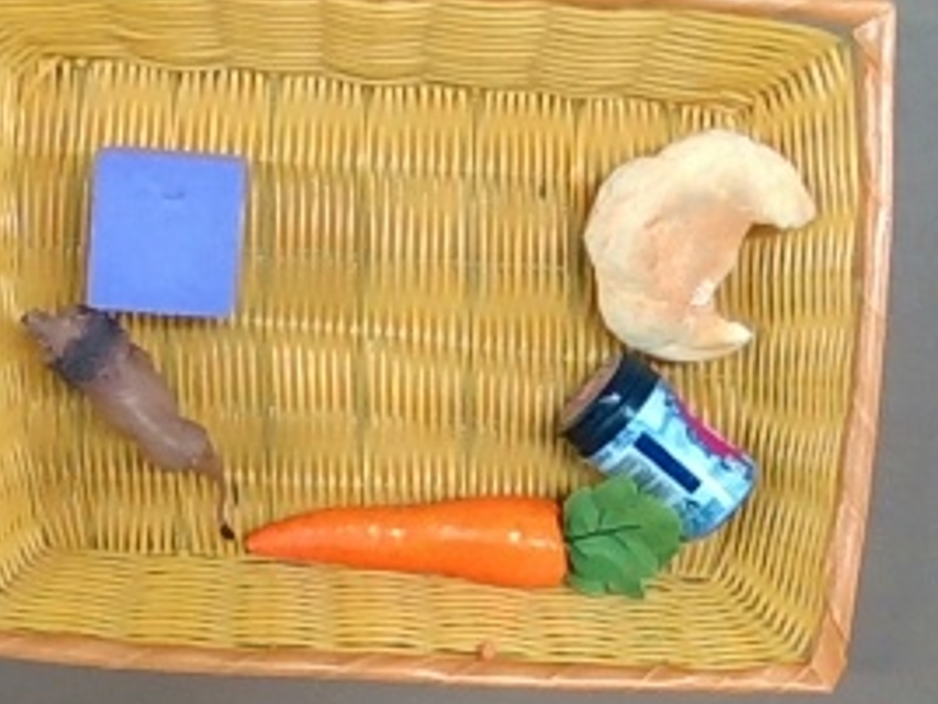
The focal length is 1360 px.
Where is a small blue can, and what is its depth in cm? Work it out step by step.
Location: (631, 425)
Opposite edges: (586, 382), (729, 515)
Span in the image = sqrt((729 - 586)^2 + (515 - 382)^2) = 195 px
True span: about 8.3 cm
Distance = focal length * true span / span in the image = 1360 * 8.3 / 195 = 57.9 cm
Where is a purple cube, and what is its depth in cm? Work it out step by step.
Location: (166, 211)
Opposite edges: (158, 314), (171, 154)
Span in the image = sqrt((171 - 158)^2 + (314 - 154)^2) = 161 px
True span: about 6.3 cm
Distance = focal length * true span / span in the image = 1360 * 6.3 / 161 = 53.2 cm
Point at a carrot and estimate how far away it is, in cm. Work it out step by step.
Location: (498, 537)
Opposite edges: (246, 542), (565, 542)
Span in the image = 565 - 246 = 319 px
True span: about 14.2 cm
Distance = focal length * true span / span in the image = 1360 * 14.2 / 319 = 60.5 cm
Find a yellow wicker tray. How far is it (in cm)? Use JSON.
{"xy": [428, 124], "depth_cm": 59.1}
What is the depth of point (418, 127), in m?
0.591
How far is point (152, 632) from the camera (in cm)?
58.4
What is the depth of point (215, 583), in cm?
61.2
